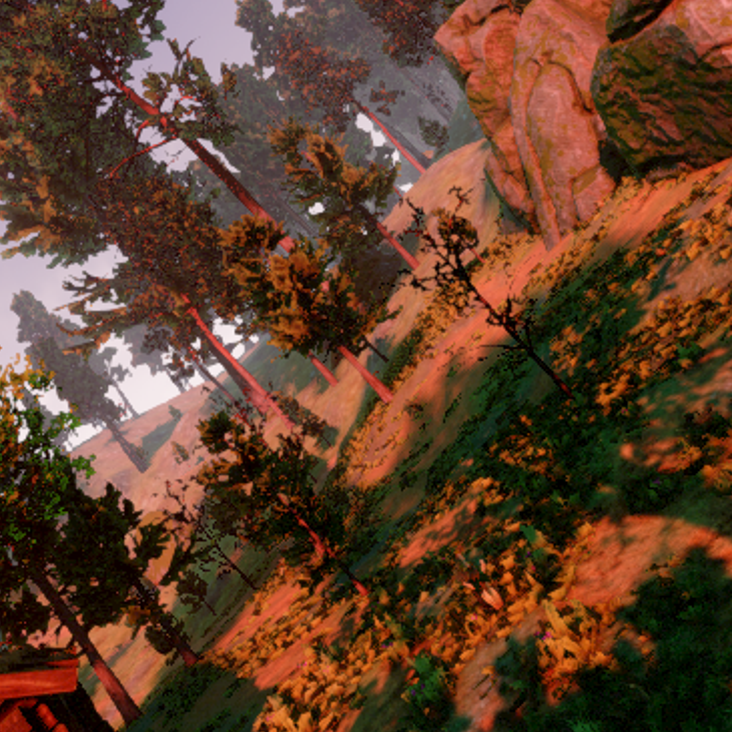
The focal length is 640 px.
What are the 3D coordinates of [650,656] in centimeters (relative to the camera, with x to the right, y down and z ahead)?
(259, 266, 673)

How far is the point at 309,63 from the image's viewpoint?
71.6m

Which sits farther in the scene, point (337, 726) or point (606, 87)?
point (606, 87)

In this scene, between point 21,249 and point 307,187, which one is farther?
point 21,249

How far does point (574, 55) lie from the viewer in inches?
1016

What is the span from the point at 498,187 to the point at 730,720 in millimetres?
29357

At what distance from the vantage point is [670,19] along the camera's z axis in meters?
16.4

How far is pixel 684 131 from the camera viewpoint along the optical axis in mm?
18178

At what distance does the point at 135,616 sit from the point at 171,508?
1684 inches

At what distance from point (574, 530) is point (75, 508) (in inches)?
707

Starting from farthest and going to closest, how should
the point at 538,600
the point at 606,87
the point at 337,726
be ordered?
the point at 606,87, the point at 337,726, the point at 538,600

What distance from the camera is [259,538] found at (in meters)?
21.2

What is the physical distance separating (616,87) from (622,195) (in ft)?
12.3

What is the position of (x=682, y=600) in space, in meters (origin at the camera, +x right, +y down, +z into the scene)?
(3.00, 2.21, 6.96)

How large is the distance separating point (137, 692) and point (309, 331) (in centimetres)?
2331

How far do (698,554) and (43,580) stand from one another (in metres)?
28.9

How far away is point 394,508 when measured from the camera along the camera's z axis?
66.8 feet

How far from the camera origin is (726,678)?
5.84 metres

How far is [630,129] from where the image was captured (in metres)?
20.1

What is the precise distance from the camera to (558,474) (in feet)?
39.3

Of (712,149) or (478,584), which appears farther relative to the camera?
(712,149)

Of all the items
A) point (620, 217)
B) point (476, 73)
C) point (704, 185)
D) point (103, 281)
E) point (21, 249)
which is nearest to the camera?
point (704, 185)

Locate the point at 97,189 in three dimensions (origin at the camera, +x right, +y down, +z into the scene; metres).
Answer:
(-26.24, -17.24, 58.08)
